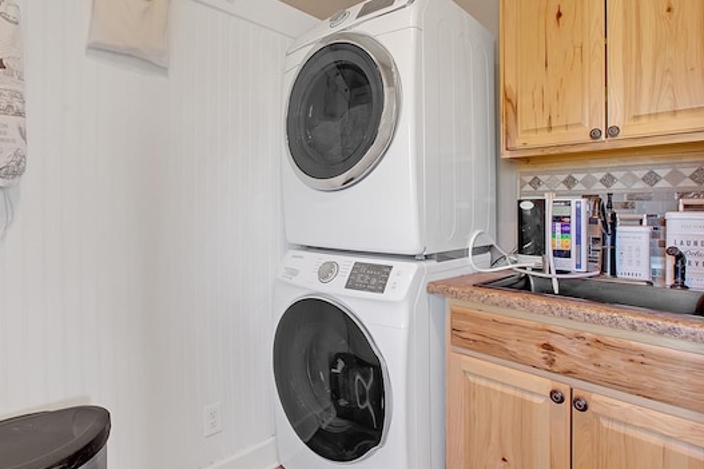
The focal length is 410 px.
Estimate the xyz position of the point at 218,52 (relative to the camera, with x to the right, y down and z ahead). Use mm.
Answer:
(-539, -730, 1587)

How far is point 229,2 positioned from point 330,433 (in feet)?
5.73

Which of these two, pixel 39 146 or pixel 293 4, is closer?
pixel 39 146

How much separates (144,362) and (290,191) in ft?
2.81

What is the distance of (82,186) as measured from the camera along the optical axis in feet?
4.12

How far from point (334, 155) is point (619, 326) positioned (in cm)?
102

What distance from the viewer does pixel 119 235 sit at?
134 centimetres

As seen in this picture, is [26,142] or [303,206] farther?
[303,206]

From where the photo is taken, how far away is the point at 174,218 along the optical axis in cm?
147

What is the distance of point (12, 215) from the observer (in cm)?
113

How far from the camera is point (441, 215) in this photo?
145 cm

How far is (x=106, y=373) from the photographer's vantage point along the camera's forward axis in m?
1.33

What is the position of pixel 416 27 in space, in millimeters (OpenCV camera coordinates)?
(208, -682, 1337)

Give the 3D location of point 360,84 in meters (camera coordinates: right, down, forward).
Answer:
(0.03, -0.55, 1.47)

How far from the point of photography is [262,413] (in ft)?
5.98

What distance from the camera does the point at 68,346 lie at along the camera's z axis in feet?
4.08

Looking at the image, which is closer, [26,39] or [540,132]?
[26,39]

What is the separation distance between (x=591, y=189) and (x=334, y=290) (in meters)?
1.13

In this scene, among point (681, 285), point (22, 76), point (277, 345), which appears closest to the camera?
point (22, 76)

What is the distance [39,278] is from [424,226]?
3.98 ft

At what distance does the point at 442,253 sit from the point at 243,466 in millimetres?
1227

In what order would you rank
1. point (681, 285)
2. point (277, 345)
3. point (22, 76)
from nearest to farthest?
point (22, 76)
point (681, 285)
point (277, 345)

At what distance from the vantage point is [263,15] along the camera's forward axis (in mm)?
1737
